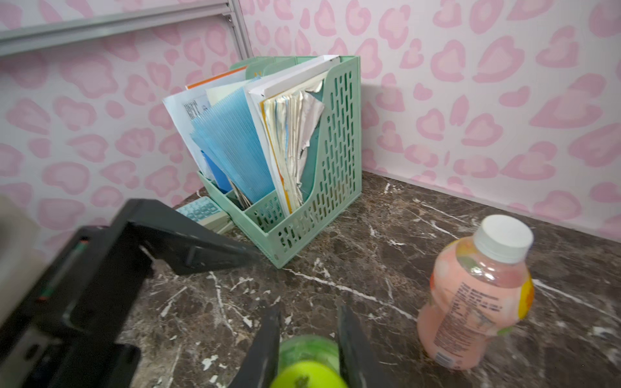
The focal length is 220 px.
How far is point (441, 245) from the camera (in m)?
0.39
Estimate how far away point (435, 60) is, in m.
0.40
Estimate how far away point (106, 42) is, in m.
0.47
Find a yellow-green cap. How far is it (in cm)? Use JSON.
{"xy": [307, 373], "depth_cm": 6.2}
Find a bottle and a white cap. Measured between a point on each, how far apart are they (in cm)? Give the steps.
Bottle: pixel (482, 295), depth ≈ 17.0 cm
White cap: pixel (503, 236), depth ≈ 15.4 cm
Gap across the image ≈ 4.6 cm
Depth gap = 17.0 − 15.4 = 1.6 cm
Total distance = √(gap across the image² + depth gap²) = √(4.6² + 1.6²) = 4.9 cm
